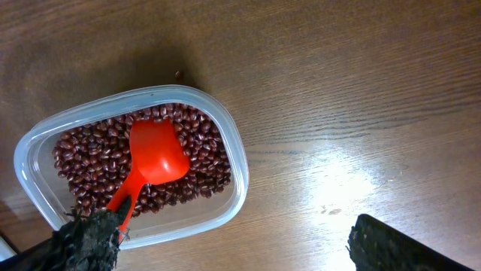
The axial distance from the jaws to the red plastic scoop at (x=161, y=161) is 3.4 in.
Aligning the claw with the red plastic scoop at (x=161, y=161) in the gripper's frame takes 2.3 in left and 0.9 in down.
